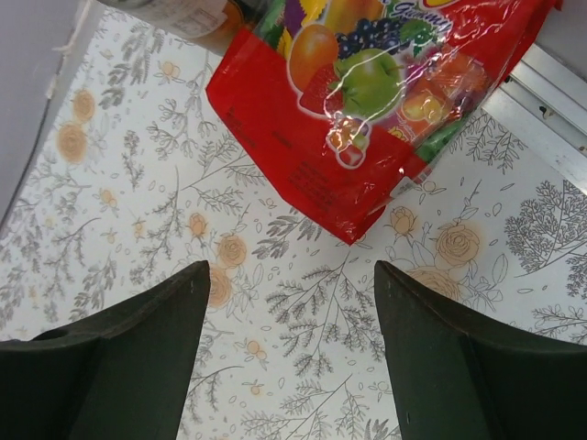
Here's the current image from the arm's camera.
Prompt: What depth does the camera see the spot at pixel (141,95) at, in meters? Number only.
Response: 0.313

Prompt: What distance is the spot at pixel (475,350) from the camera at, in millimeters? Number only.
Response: 66

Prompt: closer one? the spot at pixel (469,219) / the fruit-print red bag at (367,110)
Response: fruit-print red bag at (367,110)

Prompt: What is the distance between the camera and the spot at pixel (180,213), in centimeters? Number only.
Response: 32.0

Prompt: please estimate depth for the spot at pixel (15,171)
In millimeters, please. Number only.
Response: 390

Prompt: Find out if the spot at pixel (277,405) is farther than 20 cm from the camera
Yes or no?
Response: yes

